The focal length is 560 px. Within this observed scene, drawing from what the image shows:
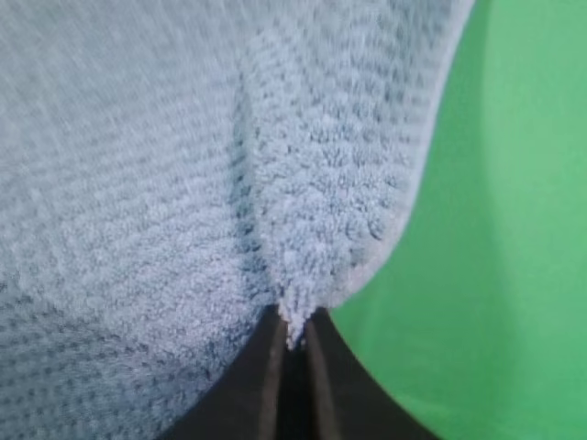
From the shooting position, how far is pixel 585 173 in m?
0.232

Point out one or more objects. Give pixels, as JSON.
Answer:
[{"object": "towel", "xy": [184, 165]}]
